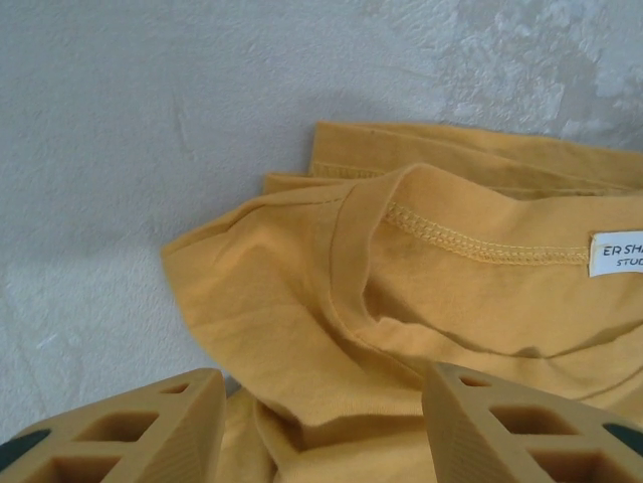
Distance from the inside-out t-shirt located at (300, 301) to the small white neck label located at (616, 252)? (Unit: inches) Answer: Roughly 4.8 inches.
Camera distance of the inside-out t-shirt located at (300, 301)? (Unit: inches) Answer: Roughly 5.1 inches.
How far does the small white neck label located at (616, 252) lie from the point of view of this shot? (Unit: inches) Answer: Roughly 5.9 inches.
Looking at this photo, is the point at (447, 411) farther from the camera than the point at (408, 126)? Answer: No.
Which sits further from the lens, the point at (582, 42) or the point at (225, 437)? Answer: The point at (582, 42).
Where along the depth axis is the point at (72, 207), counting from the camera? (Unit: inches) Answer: Roughly 5.0 inches.
